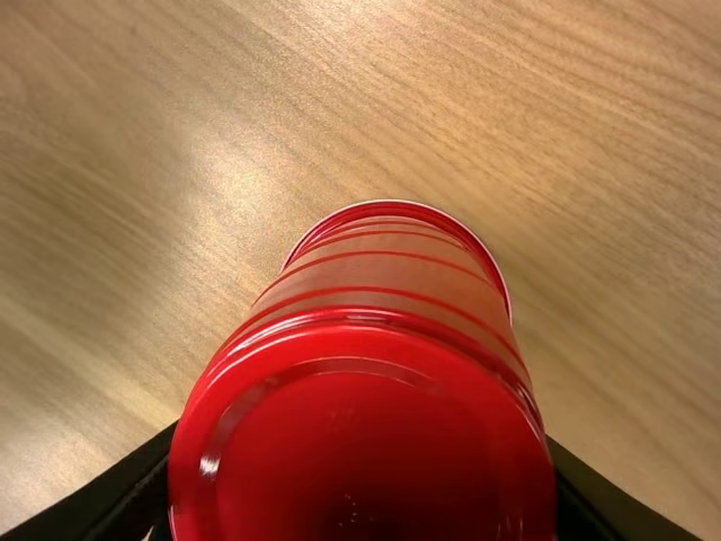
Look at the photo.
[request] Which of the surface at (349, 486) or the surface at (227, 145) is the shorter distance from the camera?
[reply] the surface at (349, 486)
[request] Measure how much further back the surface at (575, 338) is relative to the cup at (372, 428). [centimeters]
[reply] 10.6 cm
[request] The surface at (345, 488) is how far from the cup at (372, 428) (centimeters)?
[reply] 1.2 cm
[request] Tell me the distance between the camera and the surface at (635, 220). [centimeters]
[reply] 16.5 cm
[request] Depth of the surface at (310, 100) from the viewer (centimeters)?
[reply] 16.9 cm
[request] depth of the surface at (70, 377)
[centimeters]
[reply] 19.8 cm
